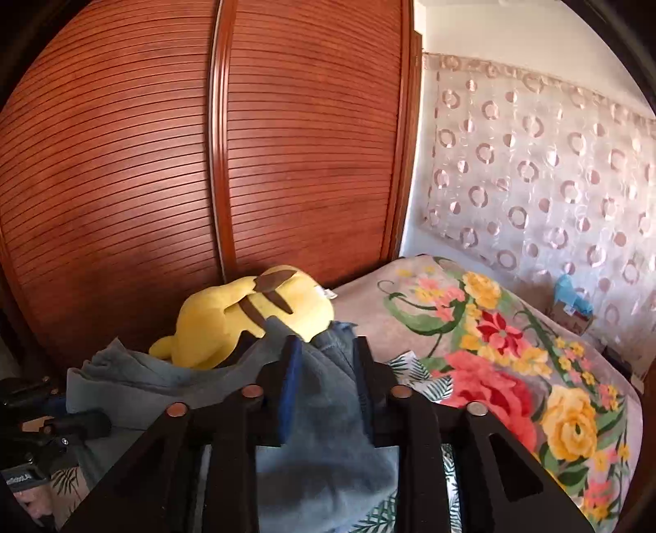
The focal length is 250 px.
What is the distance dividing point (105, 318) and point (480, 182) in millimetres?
2089

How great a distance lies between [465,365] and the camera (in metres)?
0.622

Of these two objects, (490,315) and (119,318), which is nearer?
(119,318)

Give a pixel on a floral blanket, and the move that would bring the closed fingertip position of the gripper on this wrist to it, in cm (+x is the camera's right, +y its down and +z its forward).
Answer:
(512, 368), offset (57.0, 22.3, 47.1)

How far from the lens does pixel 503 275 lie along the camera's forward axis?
1.461 meters

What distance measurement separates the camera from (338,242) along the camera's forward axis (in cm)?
101.3

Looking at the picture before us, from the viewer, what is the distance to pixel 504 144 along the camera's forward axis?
1.181m

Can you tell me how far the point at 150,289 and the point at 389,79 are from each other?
3.674ft

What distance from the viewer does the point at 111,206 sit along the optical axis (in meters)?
0.478

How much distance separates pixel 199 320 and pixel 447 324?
0.690m

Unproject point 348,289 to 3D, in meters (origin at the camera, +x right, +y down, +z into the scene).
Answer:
(0.077, 0.021, 0.834)

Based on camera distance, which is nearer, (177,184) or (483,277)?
(177,184)

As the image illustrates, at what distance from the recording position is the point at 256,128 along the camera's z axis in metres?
0.615

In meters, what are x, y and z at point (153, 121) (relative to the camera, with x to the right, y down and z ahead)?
(-0.429, -0.406, 0.448)

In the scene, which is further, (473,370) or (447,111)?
(447,111)

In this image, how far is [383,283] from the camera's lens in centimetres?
88.3

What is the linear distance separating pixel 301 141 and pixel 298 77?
21.3cm

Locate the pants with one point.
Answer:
(324, 413)

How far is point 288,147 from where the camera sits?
2.298 feet
